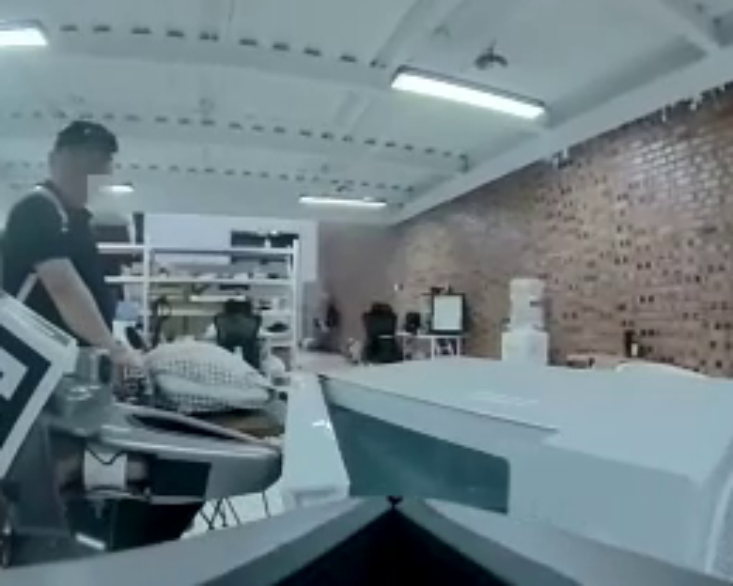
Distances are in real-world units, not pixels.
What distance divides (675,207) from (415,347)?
340.9 centimetres

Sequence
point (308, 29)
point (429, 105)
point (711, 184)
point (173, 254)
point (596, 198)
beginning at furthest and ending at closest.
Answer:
point (173, 254) > point (429, 105) > point (596, 198) > point (308, 29) > point (711, 184)

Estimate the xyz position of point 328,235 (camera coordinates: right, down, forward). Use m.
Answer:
(-0.494, -0.746, 5.478)

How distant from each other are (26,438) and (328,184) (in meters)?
5.162

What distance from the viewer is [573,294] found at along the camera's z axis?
130.48 inches

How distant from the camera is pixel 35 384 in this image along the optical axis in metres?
0.164

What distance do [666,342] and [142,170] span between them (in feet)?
18.477

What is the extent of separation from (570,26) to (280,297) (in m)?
4.234

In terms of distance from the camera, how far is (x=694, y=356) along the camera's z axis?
228.4 centimetres

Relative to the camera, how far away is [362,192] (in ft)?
16.966

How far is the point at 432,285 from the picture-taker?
556.8 centimetres

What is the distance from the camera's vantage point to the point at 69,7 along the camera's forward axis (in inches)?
85.42

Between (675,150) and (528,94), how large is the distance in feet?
4.553

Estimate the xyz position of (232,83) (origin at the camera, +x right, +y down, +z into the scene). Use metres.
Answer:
(-1.135, -1.751, 3.332)

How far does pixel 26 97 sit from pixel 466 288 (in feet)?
15.958

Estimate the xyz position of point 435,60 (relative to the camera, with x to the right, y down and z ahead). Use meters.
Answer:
(0.502, -1.775, 2.995)

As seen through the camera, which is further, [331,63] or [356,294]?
[356,294]

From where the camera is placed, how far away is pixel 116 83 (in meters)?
3.166

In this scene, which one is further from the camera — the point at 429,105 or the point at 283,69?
the point at 429,105

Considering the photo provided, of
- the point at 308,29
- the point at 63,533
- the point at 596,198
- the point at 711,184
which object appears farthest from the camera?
the point at 596,198

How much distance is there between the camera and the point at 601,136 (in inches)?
119.41

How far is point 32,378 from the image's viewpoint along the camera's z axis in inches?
6.46
